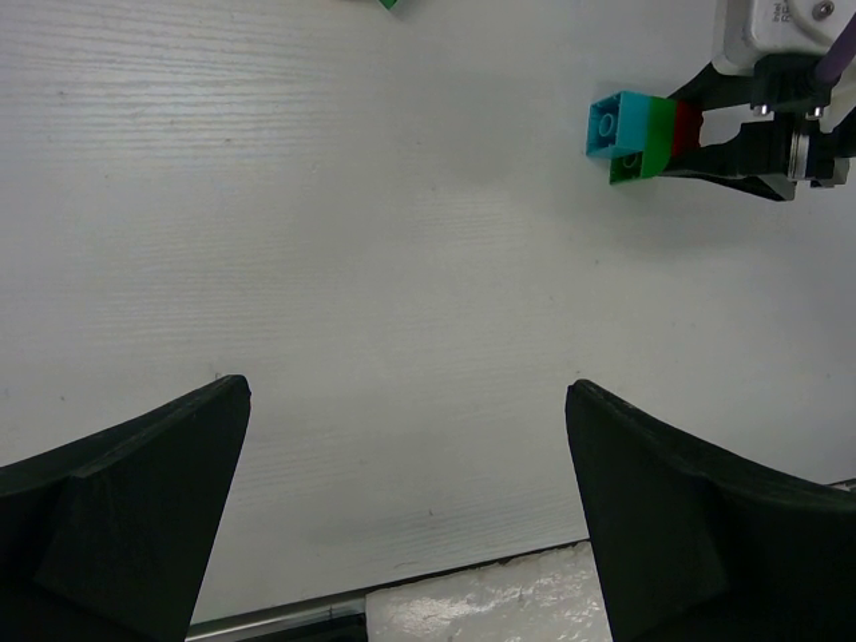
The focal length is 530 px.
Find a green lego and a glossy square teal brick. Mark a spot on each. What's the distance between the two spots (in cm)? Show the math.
Green lego: at (639, 166), depth ≈ 31.3 cm
Glossy square teal brick: at (617, 117), depth ≈ 29.7 cm
Offset in the image plane ≈ 3.1 cm
Depth offset = 31.3 − 29.7 = 1.6 cm
Straight-line distance = √(offset in the image plane² + depth offset²) = √(3.1² + 1.6²) = 3.5 cm
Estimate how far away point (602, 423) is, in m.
0.118
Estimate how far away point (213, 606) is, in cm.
29.8
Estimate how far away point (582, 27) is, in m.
0.312
